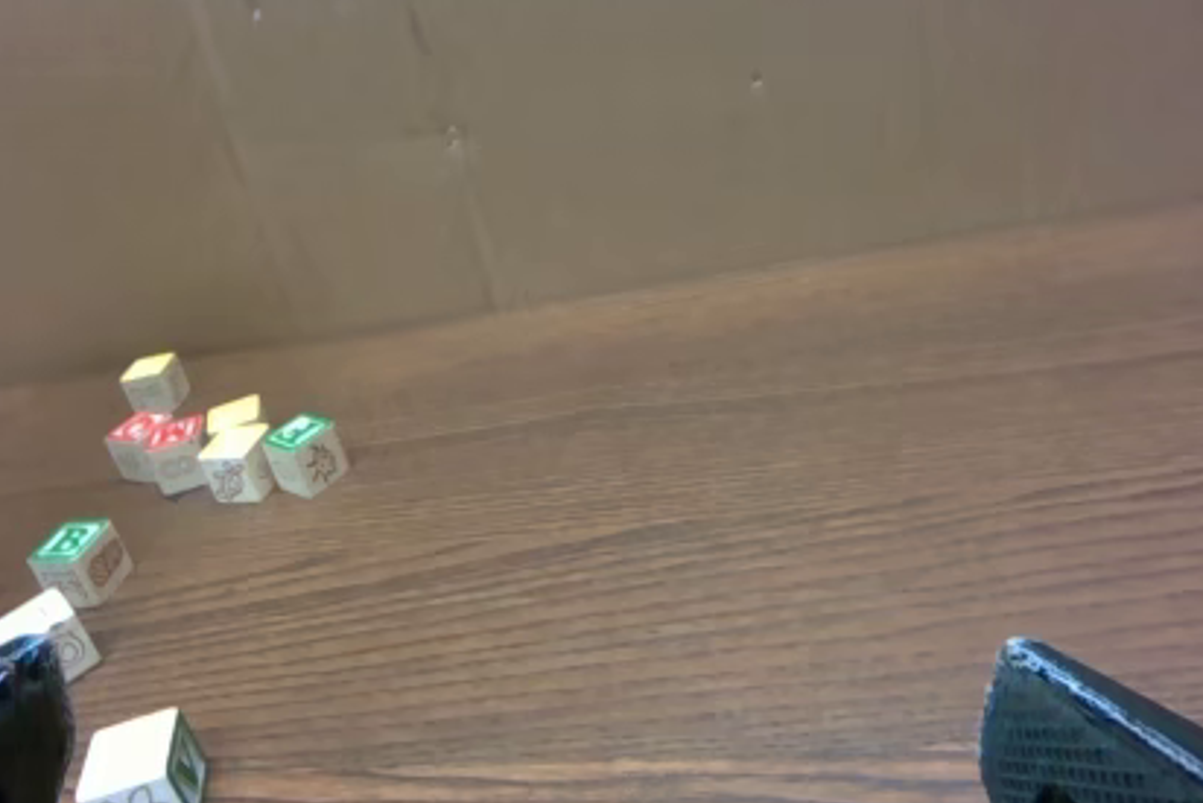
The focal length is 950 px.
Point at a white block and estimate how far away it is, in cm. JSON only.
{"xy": [150, 769], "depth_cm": 30.8}
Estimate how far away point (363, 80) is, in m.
0.593
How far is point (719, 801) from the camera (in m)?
0.282
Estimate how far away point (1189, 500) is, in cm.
34.0
